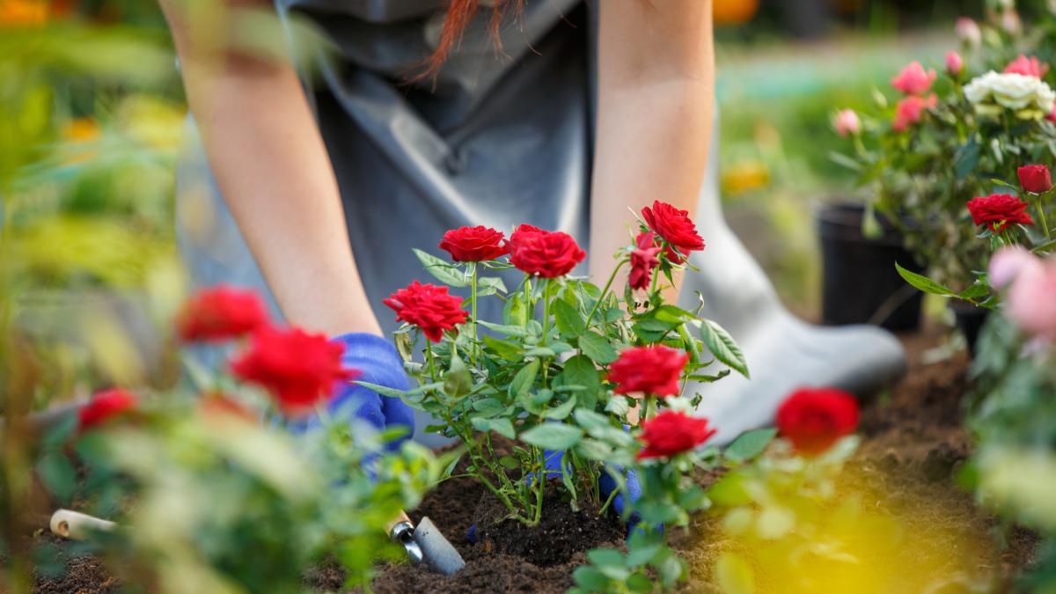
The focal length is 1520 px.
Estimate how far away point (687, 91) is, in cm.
134.1
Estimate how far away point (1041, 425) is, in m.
0.872
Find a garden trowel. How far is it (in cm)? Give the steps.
Location: (427, 546)
Edges: (395, 524), (461, 568)
Size in the image = √((461 - 395)² + (568 - 524)²) = 79 px
Real size ≈ 6.0 cm
Distance = focal length · real size / size in the image = 1520 · 6.0 / 79 = 115.4 cm
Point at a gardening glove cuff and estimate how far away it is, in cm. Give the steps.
Location: (373, 372)
Edges: (355, 332), (394, 448)
Size in the image = √((394 - 355)² + (448 - 332)²) = 122 px
Real size ≈ 9.8 cm
Distance = focal length · real size / size in the image = 1520 · 9.8 / 122 = 122.1 cm
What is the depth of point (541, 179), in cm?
164.1
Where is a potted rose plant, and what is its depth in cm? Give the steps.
Location: (567, 377)
Edges: (440, 246), (697, 506)
Size in the image = √((697 - 440)² + (506 - 246)²) = 366 px
Real size ≈ 26.1 cm
Distance = focal length · real size / size in the image = 1520 · 26.1 / 366 = 108.4 cm
